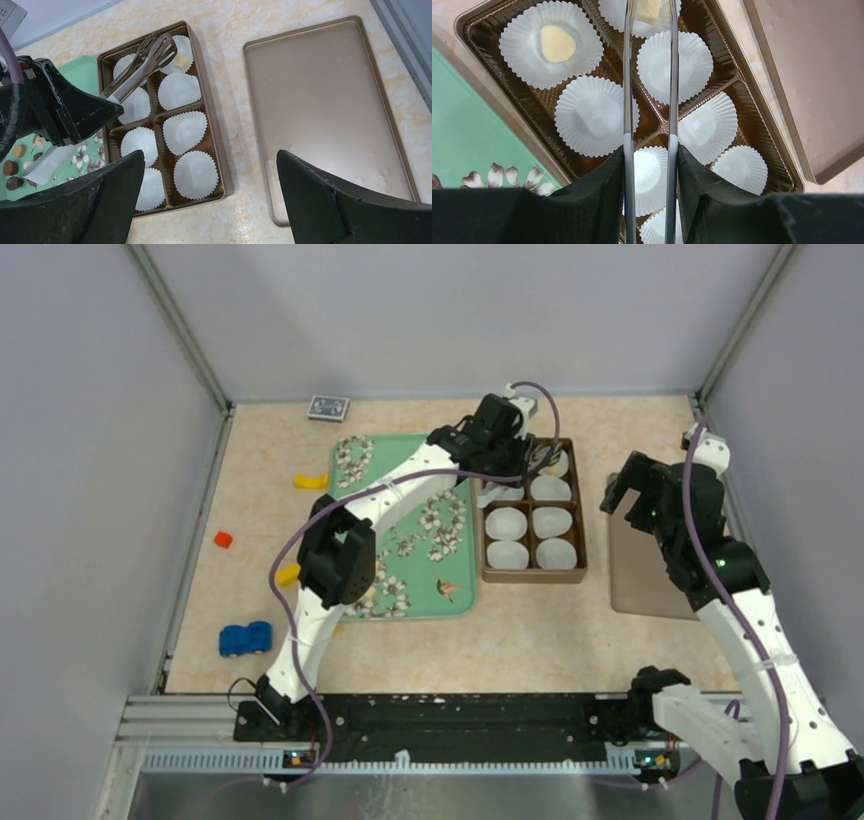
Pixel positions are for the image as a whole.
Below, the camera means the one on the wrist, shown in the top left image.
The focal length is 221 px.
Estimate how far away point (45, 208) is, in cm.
6.1
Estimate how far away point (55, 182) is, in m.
0.47
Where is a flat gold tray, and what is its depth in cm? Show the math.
Position in the image: (326, 107)
Endpoints: (256, 140), (390, 107)
Size in the image = √((390 - 256)² + (140 - 107)²) = 138 px
Real size ≈ 20.9 cm
Depth = focal length × real size / size in the image = 221 × 20.9 / 138 = 33.5 cm
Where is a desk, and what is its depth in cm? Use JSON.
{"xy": [224, 77], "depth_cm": 41.8}
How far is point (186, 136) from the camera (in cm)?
41.0
